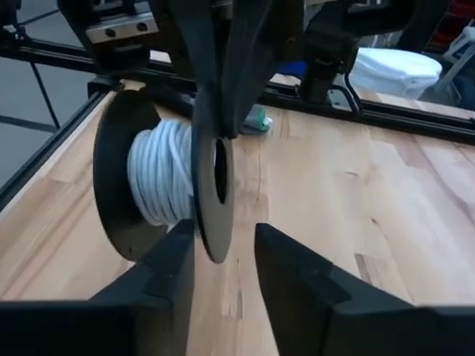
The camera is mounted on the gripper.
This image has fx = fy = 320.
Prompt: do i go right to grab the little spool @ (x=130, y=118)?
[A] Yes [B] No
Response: B

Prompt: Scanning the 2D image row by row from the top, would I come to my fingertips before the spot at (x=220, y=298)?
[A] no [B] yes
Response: B

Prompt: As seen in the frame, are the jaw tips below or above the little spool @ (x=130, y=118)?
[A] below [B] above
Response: A

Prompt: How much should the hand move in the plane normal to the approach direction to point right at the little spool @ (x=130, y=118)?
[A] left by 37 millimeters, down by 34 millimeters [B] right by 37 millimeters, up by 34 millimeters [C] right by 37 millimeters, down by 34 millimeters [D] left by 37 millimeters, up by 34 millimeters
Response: D

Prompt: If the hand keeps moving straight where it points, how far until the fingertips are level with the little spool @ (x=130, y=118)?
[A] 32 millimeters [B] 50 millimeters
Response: A

